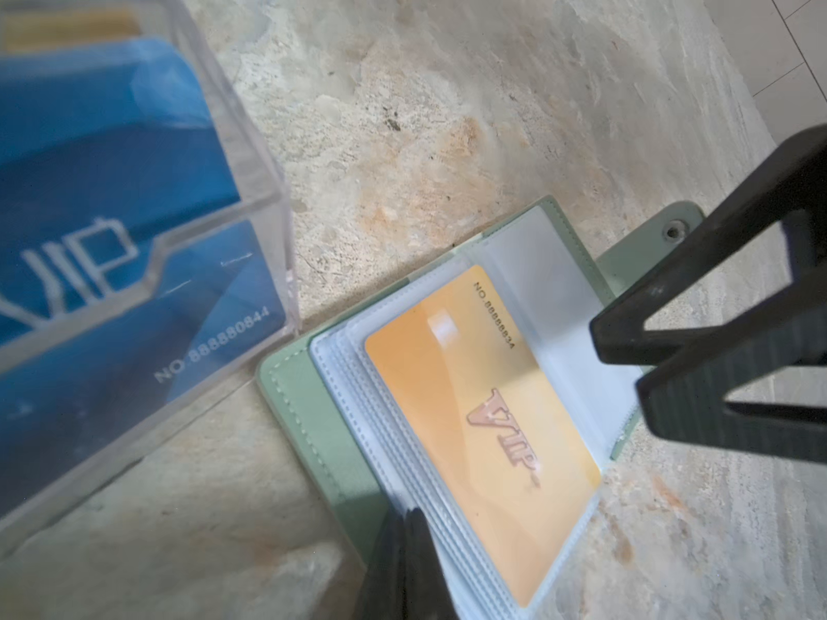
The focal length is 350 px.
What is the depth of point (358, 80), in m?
0.143
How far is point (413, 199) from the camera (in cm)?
13.9
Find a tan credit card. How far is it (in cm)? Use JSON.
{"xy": [453, 358], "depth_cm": 10.9}
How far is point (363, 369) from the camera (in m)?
0.096
